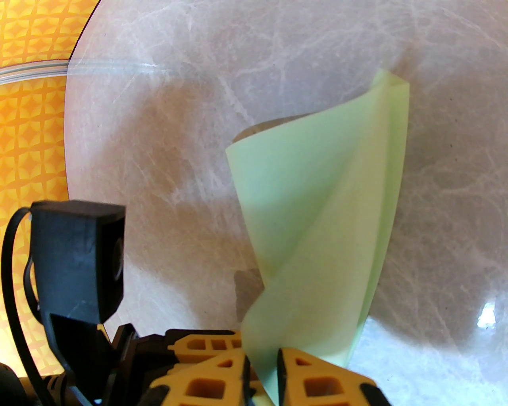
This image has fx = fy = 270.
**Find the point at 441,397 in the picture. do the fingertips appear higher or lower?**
In the picture, the fingertips appear higher than the point at 441,397.

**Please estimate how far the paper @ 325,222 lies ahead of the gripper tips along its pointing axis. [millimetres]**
Projected onto the approach axis, the distance from the fingertips to the paper @ 325,222 comes to 28 millimetres.

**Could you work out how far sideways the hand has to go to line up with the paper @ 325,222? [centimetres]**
Lining my fingers up with the paper @ 325,222 takes a sideways move of 2.3 centimetres to the right.

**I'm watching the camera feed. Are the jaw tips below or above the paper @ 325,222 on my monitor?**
In the image, the jaw tips are below the paper @ 325,222.

